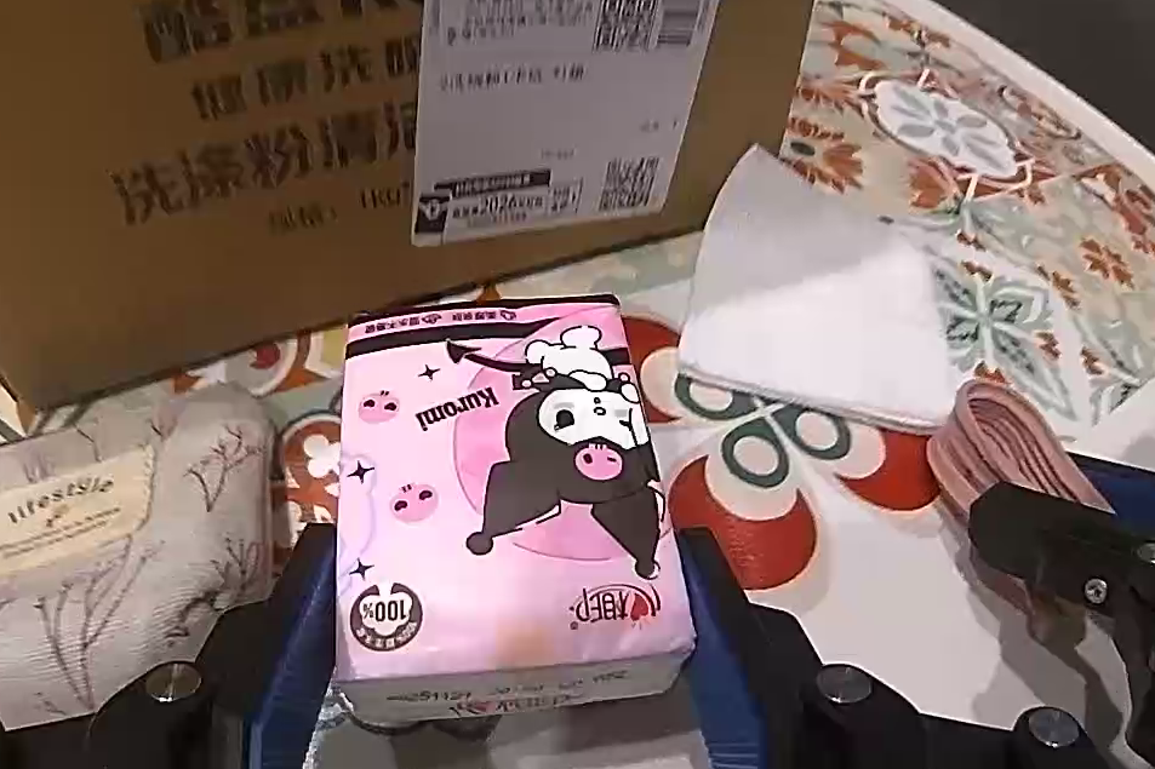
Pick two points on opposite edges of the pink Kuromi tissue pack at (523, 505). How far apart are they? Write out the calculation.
Actual size ≈ 5.1 cm
Opposite edges: (338, 521), (661, 494)
Apparent size = sqrt((661 - 338)^2 + (521 - 494)^2) = 324 px
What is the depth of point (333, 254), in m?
0.17
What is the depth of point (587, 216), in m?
0.20
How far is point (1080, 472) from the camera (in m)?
0.12
